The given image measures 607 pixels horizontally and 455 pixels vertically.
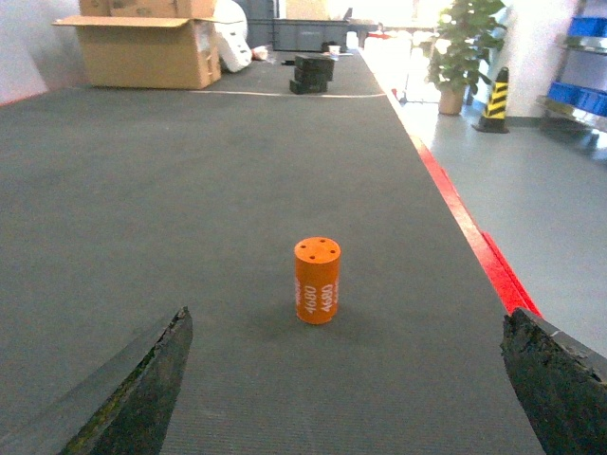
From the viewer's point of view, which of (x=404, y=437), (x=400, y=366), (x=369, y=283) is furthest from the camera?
(x=369, y=283)

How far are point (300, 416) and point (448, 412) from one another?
0.121 meters

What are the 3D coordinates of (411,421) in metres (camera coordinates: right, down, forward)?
(0.082, 0.149, 0.303)

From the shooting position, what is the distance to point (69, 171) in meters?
0.760

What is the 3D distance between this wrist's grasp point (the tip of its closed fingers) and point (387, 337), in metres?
0.297

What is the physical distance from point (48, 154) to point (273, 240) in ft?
2.075

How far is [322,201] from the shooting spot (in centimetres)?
65.7

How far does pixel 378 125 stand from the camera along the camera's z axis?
1072 millimetres

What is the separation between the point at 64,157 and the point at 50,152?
2.50 inches

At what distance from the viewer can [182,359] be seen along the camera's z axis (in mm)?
93

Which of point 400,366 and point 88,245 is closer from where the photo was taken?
point 400,366

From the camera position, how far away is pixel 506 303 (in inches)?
16.71

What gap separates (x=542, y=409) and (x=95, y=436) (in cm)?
9.0

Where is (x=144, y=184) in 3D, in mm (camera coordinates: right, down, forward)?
(-305, -97, 705)

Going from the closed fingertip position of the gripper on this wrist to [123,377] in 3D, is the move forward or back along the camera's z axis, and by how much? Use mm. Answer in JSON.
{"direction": "back", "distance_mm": 29}

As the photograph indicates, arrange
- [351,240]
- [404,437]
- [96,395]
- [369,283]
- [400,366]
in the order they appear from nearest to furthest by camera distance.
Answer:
[96,395], [404,437], [400,366], [369,283], [351,240]

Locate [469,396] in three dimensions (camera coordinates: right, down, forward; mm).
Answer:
(137, 137, 322)

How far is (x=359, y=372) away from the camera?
343 mm

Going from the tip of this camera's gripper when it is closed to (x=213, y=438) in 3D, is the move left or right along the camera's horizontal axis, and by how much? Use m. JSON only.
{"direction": "left", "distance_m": 0.082}

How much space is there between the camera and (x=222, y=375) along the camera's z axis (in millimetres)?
339

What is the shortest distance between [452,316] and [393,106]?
1.022 metres

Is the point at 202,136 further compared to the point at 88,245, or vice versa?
the point at 202,136

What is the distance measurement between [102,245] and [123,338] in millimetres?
203

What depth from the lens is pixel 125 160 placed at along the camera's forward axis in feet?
2.671

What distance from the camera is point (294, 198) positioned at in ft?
2.176

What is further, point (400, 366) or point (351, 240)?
point (351, 240)

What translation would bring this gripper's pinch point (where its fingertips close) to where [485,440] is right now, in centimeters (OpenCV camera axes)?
(12.7, 13.4, 18.9)
